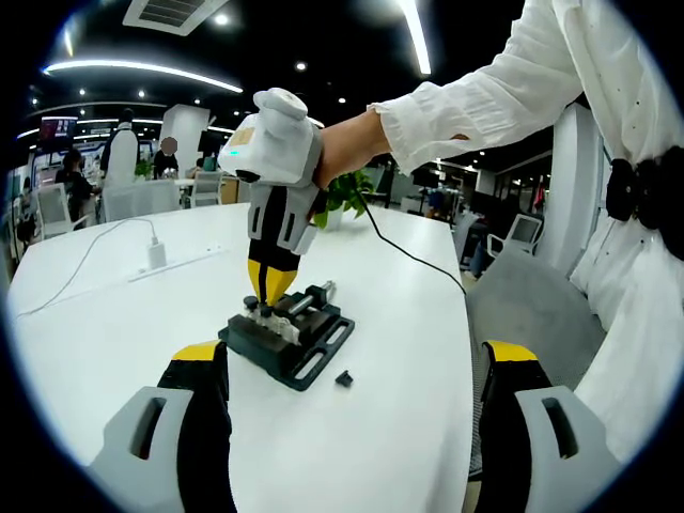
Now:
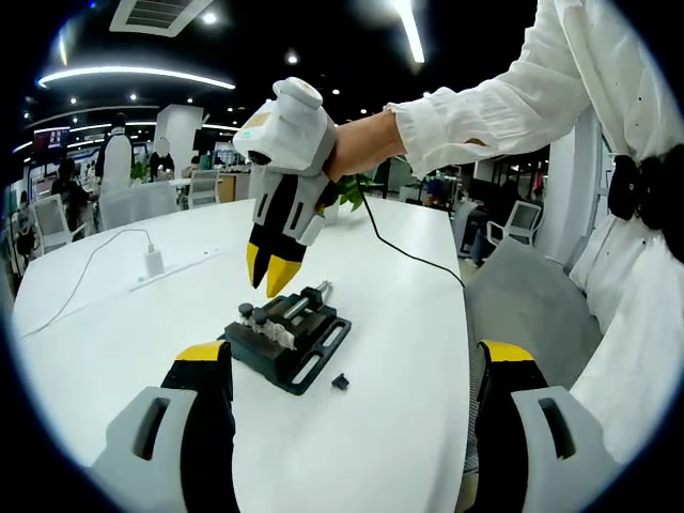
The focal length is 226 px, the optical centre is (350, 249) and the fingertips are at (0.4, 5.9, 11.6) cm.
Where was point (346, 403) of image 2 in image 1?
[349, 400]
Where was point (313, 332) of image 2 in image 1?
[316, 330]
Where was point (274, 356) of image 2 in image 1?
[277, 350]
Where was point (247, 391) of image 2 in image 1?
[249, 385]
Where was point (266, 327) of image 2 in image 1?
[271, 320]
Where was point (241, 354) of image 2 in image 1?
[242, 348]
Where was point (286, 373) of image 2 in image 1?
[289, 368]
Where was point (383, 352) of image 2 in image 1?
[386, 351]
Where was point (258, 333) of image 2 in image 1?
[262, 327]
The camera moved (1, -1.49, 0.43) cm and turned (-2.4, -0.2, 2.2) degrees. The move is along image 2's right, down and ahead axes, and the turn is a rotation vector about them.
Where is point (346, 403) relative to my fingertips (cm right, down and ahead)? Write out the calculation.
Same point in image 1: (349, 400)
Lens distortion: too large to triangulate
Estimated depth ≈ 19.9 cm
Right of the camera ≈ -0.4 cm
Down from the camera ≈ 16.4 cm
From the fingertips = (right, down, depth) - fingertips = (-0.4, 16.4, 19.9) - (0.4, 5.9, 11.6) = (-0.8, 10.5, 8.3) cm
If I closed now, would that point be between the fingertips? no
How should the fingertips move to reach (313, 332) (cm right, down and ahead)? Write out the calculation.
Same point in image 1: (316, 330)
Lens distortion: too large to triangulate
Estimated depth ≈ 27.2 cm
Right of the camera ≈ -4.7 cm
Down from the camera ≈ 10.7 cm
From the fingertips = (right, down, depth) - fingertips = (-4.7, 10.7, 27.2) - (0.4, 5.9, 11.6) = (-5.1, 4.8, 15.6) cm
If I closed now, would that point be between the fingertips? no
